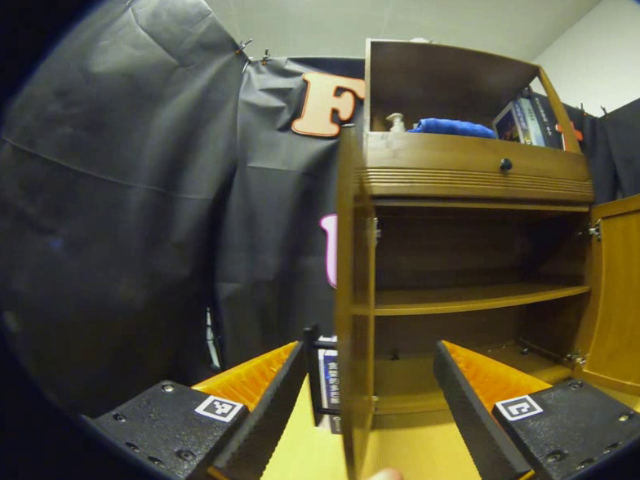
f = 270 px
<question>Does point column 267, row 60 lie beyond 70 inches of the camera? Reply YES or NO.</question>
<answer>NO</answer>
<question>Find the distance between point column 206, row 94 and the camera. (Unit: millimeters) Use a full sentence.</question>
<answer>The camera is separated from point column 206, row 94 by 593 millimeters.</answer>
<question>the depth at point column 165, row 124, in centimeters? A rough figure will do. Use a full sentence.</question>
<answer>In camera coordinates, point column 165, row 124 has a depth of 48 centimeters.</answer>
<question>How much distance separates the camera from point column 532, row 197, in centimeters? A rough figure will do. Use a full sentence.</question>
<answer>Point column 532, row 197 has a depth from the camera of 38 centimeters.</answer>
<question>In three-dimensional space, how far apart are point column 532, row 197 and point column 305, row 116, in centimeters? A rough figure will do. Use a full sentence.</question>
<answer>A straight line from point column 532, row 197 to point column 305, row 116 would be 78 centimeters long.</answer>
